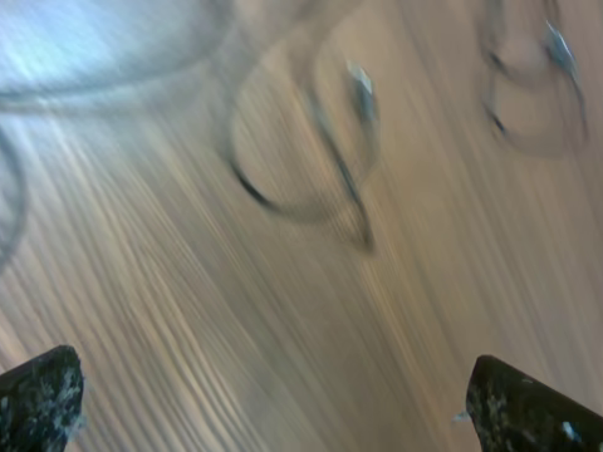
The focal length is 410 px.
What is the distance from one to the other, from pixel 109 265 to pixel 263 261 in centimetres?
9.2

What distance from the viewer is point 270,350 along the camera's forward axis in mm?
268

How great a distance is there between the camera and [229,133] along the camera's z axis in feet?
0.817

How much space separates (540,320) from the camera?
0.406 m

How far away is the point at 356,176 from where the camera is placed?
29.5 centimetres

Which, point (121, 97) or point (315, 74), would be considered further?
point (315, 74)

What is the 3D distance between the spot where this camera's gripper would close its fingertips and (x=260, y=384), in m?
0.186

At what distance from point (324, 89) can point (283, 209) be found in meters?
0.088

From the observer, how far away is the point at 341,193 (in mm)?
290

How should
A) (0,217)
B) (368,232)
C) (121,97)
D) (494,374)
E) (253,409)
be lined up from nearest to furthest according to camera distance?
1. (494,374)
2. (0,217)
3. (121,97)
4. (253,409)
5. (368,232)

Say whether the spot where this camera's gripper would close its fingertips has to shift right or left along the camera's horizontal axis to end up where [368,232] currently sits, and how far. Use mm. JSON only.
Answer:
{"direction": "right", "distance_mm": 55}

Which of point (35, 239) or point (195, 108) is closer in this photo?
point (35, 239)

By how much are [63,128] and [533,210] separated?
393 millimetres

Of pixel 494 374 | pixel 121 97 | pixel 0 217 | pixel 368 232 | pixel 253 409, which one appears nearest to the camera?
pixel 494 374

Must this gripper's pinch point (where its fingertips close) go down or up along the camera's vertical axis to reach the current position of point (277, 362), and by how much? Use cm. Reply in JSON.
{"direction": "down", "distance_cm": 5.7}

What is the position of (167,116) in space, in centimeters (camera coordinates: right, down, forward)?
(-7.7, -6.3, 23.1)

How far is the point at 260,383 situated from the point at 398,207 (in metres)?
0.163

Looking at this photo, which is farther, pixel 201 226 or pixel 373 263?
pixel 373 263

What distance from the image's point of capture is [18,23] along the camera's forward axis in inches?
7.66

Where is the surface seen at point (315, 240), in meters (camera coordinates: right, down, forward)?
(0.009, 0.010, 0.281)

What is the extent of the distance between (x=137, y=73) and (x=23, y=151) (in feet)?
0.238

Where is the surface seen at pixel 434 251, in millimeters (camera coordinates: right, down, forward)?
(106, 21, 335)

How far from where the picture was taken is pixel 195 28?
237 millimetres

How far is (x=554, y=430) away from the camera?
69 millimetres

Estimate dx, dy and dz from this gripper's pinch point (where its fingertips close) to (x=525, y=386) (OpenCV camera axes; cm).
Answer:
(4.8, -0.4, -1.7)

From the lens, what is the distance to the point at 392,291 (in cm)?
31.5

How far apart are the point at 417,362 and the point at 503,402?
0.863ft
